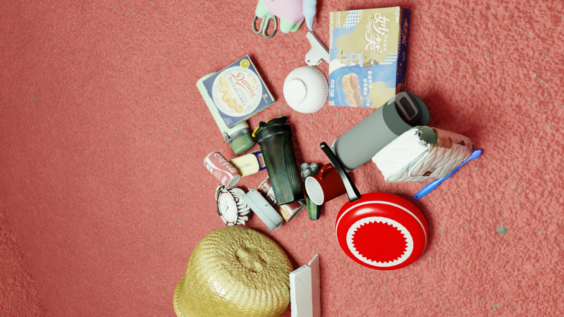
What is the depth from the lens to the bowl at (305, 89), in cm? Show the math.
Opposite edges: (306, 65), (306, 113)
Real size parallel to the image plane ≈ 11.8 cm
Size in pixels = 113 − 65 = 48 px
Focal length ≈ 400 px
Depth = focal length × real size / size in pixels = 400 × 11.8 / 48 = 98.3 cm
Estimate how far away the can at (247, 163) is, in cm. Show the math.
Opposite edges: (230, 162), (261, 151)
Real size parallel to the image plane ≈ 9.1 cm
Size in pixels = √((261 − 230)² + (162 − 151)²) = 33 px
Depth = focal length × real size / size in pixels = 400 × 9.1 / 33 = 110.3 cm
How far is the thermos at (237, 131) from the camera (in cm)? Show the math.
Opposite edges: (202, 76), (247, 150)
Real size parallel to the image plane ≈ 24.1 cm
Size in pixels = √((247 − 202)² + (150 − 76)²) = 87 px
Depth = focal length × real size / size in pixels = 400 × 24.1 / 87 = 110.8 cm
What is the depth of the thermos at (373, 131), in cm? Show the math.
Opposite edges: (336, 156), (424, 102)
Real size parallel to the image plane ≈ 21.7 cm
Size in pixels = √((424 − 336)² + (156 − 102)²) = 103 px
Depth = focal length × real size / size in pixels = 400 × 21.7 / 103 = 84.3 cm
